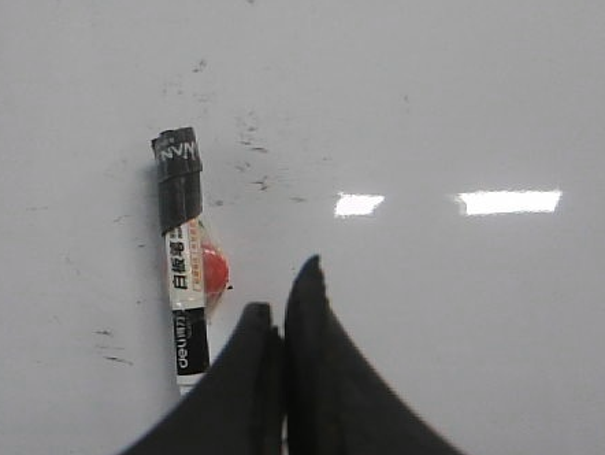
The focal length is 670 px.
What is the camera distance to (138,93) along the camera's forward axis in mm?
323

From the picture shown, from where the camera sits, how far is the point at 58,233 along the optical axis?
0.321m

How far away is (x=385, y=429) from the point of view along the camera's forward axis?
78 mm

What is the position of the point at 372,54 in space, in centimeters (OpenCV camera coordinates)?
(3.4, -8.5, 32.5)

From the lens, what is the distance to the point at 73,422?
0.321 metres

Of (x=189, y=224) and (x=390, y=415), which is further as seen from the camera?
(x=189, y=224)

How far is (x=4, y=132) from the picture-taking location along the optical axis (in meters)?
0.321

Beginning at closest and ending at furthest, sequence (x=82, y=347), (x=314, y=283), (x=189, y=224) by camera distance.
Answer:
1. (x=314, y=283)
2. (x=189, y=224)
3. (x=82, y=347)

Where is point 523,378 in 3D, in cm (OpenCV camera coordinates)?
(10.4, 7.1, 32.4)

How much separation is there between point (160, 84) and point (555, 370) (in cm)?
23.2

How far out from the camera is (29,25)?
0.323 meters

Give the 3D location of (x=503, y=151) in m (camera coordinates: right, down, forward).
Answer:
(0.097, -0.037, 0.325)

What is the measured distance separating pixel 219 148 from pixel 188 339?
0.091 meters

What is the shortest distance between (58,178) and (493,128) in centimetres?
21.1

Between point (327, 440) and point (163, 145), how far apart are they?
23.7 cm

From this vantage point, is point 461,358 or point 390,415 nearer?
point 390,415

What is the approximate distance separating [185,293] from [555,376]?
0.582ft

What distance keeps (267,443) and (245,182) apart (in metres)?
0.251

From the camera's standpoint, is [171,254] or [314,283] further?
[171,254]

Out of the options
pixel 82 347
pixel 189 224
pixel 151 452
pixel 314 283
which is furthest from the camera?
pixel 82 347

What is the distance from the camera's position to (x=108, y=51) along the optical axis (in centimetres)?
32.3

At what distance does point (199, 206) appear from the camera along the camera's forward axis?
30.3 centimetres

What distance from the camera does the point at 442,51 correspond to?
325 mm
